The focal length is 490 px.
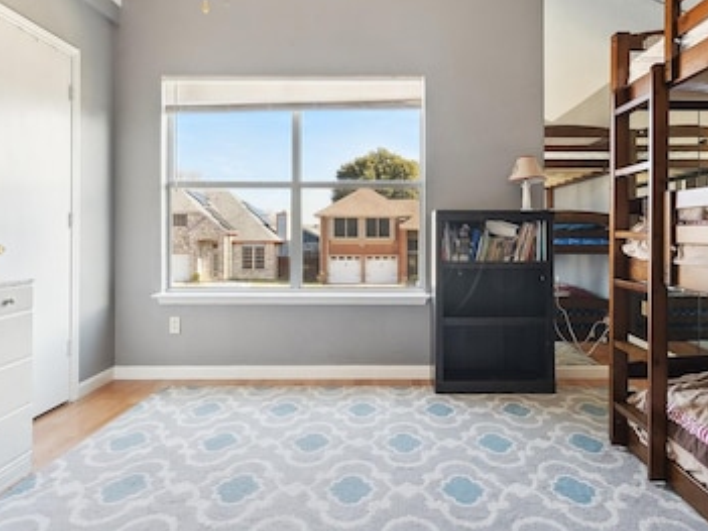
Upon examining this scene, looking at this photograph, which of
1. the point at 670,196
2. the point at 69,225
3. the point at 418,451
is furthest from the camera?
the point at 69,225

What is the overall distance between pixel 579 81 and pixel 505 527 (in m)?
2.85

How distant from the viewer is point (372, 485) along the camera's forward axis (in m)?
1.93

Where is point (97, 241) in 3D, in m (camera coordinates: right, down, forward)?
(-1.60, -0.16, 3.26)

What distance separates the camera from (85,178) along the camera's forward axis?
312 centimetres

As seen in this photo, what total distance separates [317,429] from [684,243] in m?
1.83

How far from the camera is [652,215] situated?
1.85 metres

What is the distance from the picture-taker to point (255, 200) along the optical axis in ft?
11.3

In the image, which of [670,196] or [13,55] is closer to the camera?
[670,196]

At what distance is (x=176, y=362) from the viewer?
3.44 metres

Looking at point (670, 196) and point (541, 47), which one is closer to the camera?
point (670, 196)

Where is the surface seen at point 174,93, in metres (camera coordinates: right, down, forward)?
(-1.19, -1.17, 3.40)

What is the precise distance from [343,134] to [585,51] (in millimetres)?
1729

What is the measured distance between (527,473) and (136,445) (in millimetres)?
1749

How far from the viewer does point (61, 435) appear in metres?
2.56

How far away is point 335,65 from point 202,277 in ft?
5.63

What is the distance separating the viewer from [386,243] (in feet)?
11.2

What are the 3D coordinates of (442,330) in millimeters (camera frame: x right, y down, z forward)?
(567, 395, 3034)

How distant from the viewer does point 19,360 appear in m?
2.08

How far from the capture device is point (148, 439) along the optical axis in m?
2.45

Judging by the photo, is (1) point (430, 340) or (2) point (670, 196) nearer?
(2) point (670, 196)

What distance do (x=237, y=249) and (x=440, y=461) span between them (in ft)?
6.79

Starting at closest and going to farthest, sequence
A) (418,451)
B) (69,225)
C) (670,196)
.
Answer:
(670,196) < (418,451) < (69,225)
